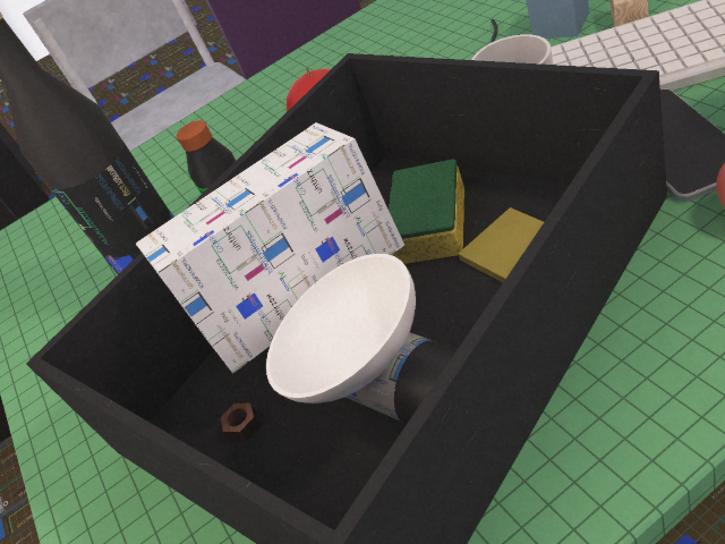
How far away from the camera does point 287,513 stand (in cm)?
36.6

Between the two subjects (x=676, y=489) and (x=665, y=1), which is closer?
(x=676, y=489)

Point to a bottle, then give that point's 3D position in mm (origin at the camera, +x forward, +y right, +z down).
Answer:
(69, 143), at (606, -240, -106)

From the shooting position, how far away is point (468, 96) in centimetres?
64.2

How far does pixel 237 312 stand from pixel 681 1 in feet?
2.031

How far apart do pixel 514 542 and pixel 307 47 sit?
30.88 inches

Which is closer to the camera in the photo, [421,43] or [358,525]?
[358,525]

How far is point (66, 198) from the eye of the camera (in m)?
0.641

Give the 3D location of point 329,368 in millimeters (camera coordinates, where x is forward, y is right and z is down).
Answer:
(500, -23, 66)

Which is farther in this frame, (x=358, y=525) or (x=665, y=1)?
(x=665, y=1)

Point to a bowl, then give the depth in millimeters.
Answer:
(342,330), 522 millimeters

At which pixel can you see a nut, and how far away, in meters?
[236,417], 0.575 meters

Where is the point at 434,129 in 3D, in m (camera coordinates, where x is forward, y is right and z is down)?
(0.699, 0.069, -0.136)

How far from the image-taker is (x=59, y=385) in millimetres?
503

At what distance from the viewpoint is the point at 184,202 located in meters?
0.848

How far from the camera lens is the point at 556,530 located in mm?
437

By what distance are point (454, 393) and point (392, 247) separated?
0.619ft

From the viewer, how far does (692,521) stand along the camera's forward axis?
1333 millimetres

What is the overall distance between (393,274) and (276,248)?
0.084 metres

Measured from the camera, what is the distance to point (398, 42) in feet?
3.133
